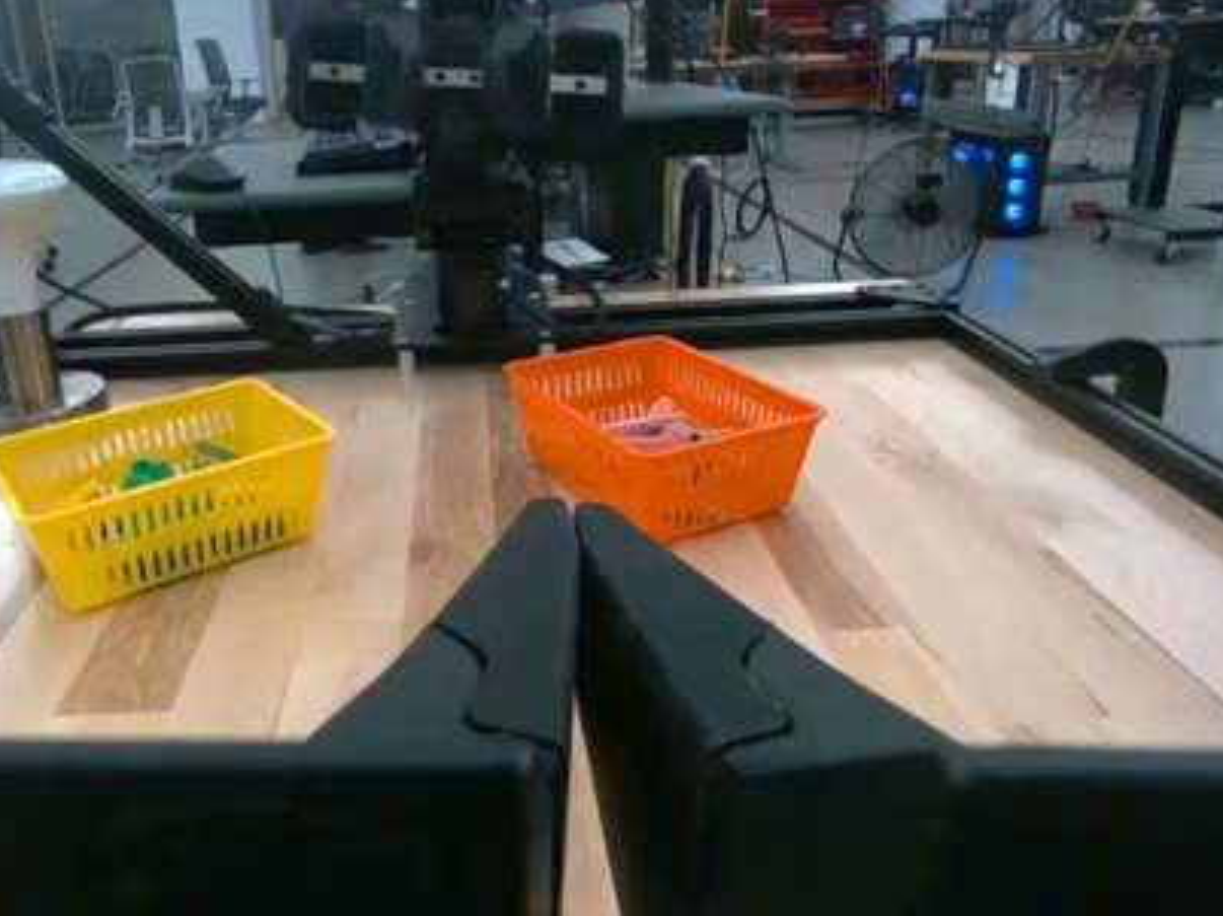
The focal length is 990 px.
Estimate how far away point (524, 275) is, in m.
0.823
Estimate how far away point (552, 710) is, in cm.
6.3
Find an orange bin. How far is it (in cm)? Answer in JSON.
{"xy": [692, 488], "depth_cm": 47.8}
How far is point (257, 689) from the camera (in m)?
0.395
